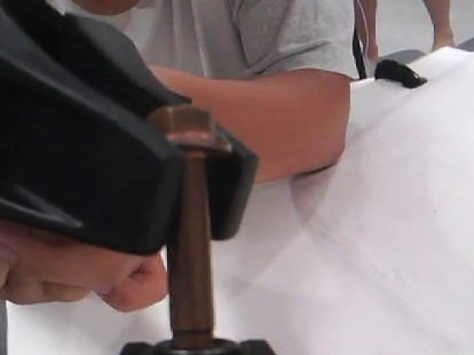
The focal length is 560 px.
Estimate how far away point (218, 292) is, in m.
0.473
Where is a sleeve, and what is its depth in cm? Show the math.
Location: (295, 23)
Edge pixels: (238, 28), (354, 28)
Size in pixels = 354 − 238 = 116 px
Real size ≈ 10.7 cm
Depth = focal length × real size ÷ size in pixels = 560 × 10.7 ÷ 116 = 51.7 cm
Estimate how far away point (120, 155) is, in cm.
11.0
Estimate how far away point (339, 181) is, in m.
0.545
